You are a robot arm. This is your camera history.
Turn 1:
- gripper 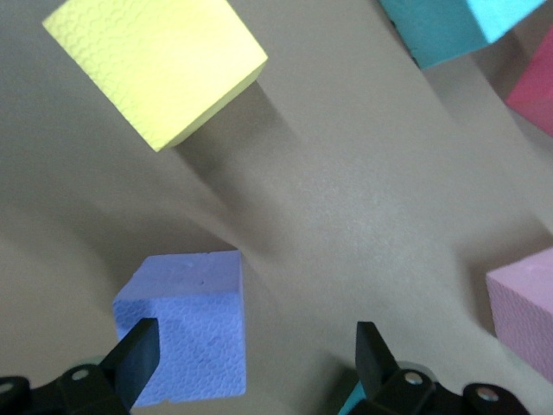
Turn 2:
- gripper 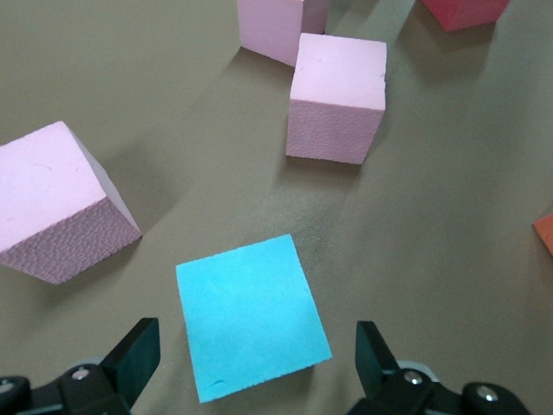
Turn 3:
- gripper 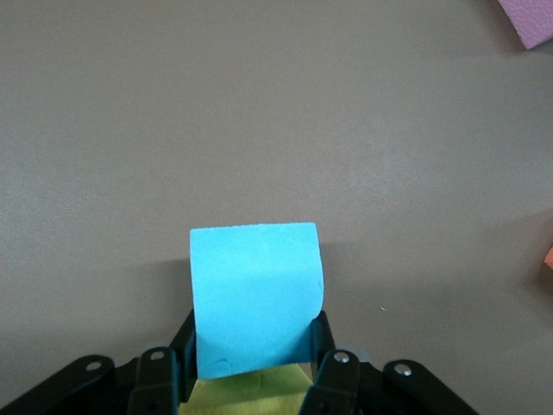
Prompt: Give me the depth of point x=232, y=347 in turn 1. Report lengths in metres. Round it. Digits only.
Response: 0.16

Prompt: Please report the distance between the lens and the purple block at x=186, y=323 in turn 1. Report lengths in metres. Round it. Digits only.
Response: 0.16

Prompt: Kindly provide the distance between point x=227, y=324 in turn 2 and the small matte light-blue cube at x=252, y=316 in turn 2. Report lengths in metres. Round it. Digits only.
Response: 0.01

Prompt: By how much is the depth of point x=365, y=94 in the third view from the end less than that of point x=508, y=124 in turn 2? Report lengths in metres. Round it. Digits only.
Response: 0.07

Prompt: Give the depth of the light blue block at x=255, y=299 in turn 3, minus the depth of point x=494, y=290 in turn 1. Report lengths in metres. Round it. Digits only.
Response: -0.10

